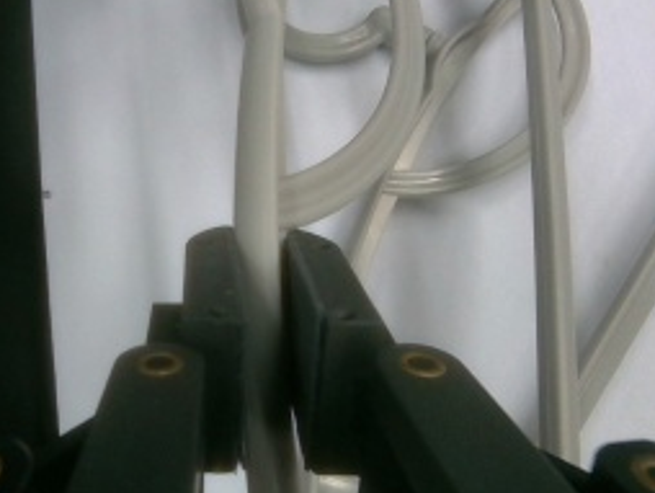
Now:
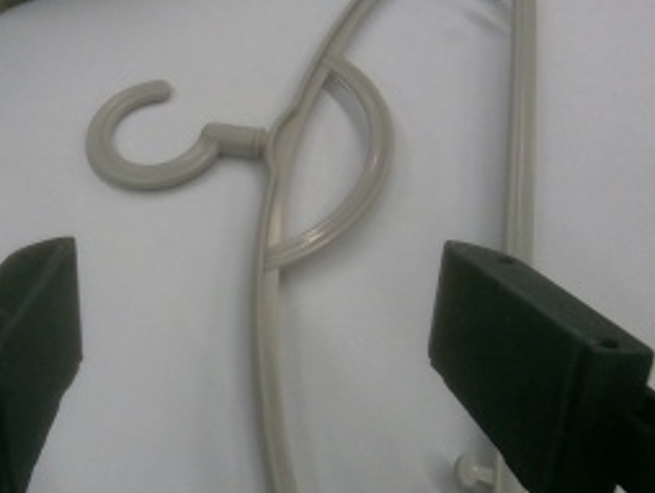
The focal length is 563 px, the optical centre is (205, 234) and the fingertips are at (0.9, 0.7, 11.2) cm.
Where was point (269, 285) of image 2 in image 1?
[383, 207]
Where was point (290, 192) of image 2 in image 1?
[441, 115]
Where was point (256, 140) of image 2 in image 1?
[429, 44]
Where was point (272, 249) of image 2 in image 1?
[397, 172]
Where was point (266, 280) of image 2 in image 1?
[382, 201]
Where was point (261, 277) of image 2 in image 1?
[379, 196]
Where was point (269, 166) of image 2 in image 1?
[432, 79]
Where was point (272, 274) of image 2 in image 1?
[388, 199]
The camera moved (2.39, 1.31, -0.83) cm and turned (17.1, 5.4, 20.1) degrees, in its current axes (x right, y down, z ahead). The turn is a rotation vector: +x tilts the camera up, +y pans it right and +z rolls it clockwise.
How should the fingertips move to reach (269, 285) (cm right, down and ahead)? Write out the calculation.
In image 1: (383, 207)
Lens distortion: small
Corrected for the turn = (383, 207) rotated by (-17.1, -5.4, -20.1) degrees = (338, 322)
Disparity in x = 338 - 269 = 69 px
Pixels from centre = 338 - 205 = 133 px
Depth = (focal length · move right - pixels from centre · move ahead) / disparity = (563 · 2.39 - 133 · (-0.83)) / 69 = (1345.57 - (-110.39)) / 69 = 1455.96 / 69 = 21.1 cm
Right of the camera = (x - centre x) · depth / focal length = (269 - 205) · 21.1 / 563 = 2.4 cm
Down from the camera = (y - centre y) · depth / focal length = (285 - 234) · 21.1 / 563 = 1.9 cm
From the fingertips = (right, down, depth) - fingertips = (2.4, 1.9, 21.1) - (0.9, 0.7, 11.2) = (1.5, 1.2, 9.9) cm
Is that point where the fingertips would close? no
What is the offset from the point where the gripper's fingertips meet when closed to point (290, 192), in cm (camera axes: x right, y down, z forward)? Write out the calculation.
In image 1: (441, 115)
Lens distortion: small
Corrected for the turn = (441, 115) rotated by (-17.1, -5.4, -20.1) degrees = (352, 223)
Disparity in x = 352 - 290 = 62 px
Pixels from centre = 352 - 205 = 147 px
Depth = (focal length · move right - pixels from centre · move ahead) / disparity = (563 · 2.39 - 147 · (-0.83)) / 62 = (1345.57 - (-122.01)) / 62 = 1467.58 / 62 = 23.7 cm
Right of the camera = (x - centre x) · depth / focal length = (290 - 205) · 23.7 / 563 = 3.6 cm
Down from the camera = (y - centre y) · depth / focal length = (192 - 234) · 23.7 / 563 = -1.8 cm
From the fingertips = (right, down, depth) - fingertips = (3.6, -1.8, 23.7) - (0.9, 0.7, 11.2) = (2.7, -2.5, 12.5) cm
Is that point where the fingertips would close? no
